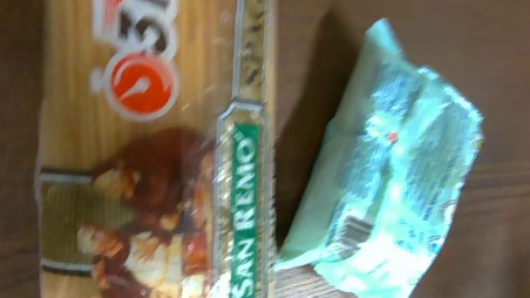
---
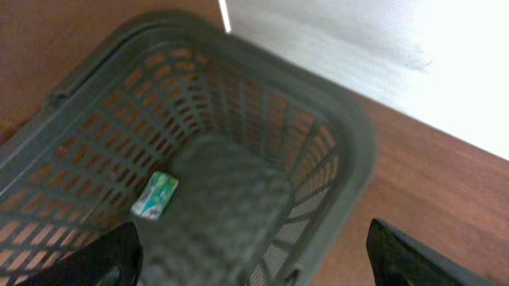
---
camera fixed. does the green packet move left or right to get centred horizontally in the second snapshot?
right
